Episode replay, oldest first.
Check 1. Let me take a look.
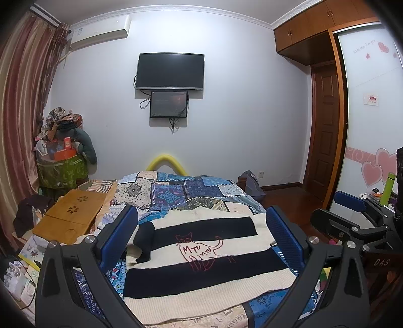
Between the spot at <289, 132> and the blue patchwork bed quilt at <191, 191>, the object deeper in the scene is the spot at <289, 132>.
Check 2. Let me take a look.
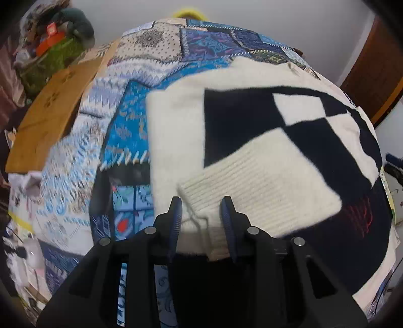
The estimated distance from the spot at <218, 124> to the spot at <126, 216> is 0.15 metres.
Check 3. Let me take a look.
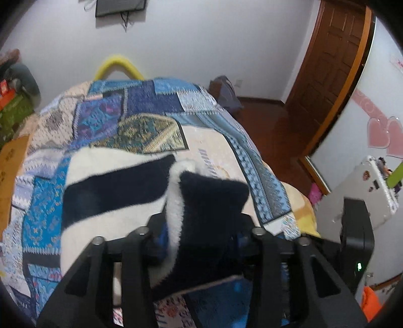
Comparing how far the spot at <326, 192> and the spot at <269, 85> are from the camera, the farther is the spot at <269, 85>.
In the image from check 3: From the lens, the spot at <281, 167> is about 1.16 metres away.
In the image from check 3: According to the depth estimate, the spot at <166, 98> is 0.54 metres from the camera.
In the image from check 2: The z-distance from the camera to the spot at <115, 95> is 0.28 metres.
